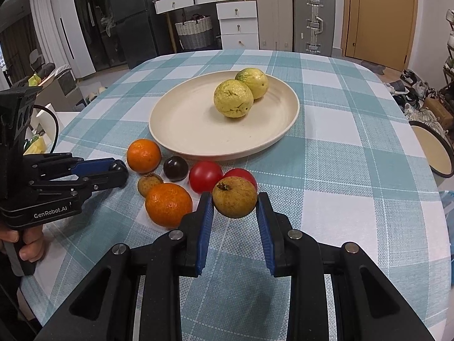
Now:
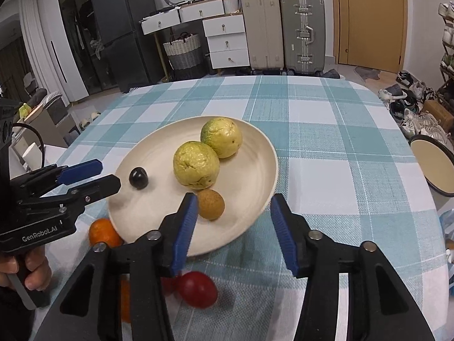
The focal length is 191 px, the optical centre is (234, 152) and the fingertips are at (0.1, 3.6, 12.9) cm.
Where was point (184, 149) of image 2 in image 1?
[227, 82]
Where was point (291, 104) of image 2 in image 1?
[304, 72]
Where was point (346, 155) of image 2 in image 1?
[350, 109]
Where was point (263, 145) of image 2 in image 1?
[285, 91]
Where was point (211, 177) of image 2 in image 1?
[248, 106]
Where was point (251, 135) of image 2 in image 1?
[275, 85]
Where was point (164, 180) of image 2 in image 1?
[200, 115]
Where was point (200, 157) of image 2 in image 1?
[241, 88]
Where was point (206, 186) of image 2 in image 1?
[243, 113]
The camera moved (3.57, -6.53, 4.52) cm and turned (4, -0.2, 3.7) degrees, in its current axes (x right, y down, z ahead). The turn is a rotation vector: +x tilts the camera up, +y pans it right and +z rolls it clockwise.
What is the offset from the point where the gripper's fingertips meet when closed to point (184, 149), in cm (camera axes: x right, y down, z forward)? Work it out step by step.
Same point in image 1: (227, 82)
Lens distortion: small
Without the rotation = (227, 82) rotated by (-4, 0.2, -3.7) degrees = (224, 97)
Parallax in y = 97 − 149 = -52 px
Pixels from centre = 97 − 152 = -55 px
Depth = (focal length × move down − pixels from centre × move ahead) / parallax = (191 × (-6.53) − (-55) × 4.52) / (-52) = (-1247.23 − (-248.6)) / (-52) = -998.63 / (-52) = 19.2 cm
Right of the camera = (x − centre x) × depth / focal length = (184 − 234) × 19.2 / 191 = -5.0 cm
Down from the camera = (y − centre y) × depth / focal length = (149 − 152) × 19.2 / 191 = -0.3 cm
Offset = (right, down, depth) − fingertips = (-5.0, -0.3, 19.2) − (0.1, 3.6, 12.9) = (-5.1, -3.9, 6.3) cm
If I closed now, would that point be between the fingertips? no
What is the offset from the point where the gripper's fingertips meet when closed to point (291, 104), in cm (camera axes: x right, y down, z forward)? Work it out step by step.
Same point in image 1: (304, 72)
Lens distortion: too large to triangulate
Depth ≈ 31.5 cm
Right of the camera ≈ 10.0 cm
Down from the camera ≈ -8.3 cm
Offset = (right, down, depth) − fingertips = (10.0, -8.3, 31.5) − (0.1, 3.6, 12.9) = (9.9, -11.9, 18.6) cm
If I closed now, would that point be between the fingertips? no
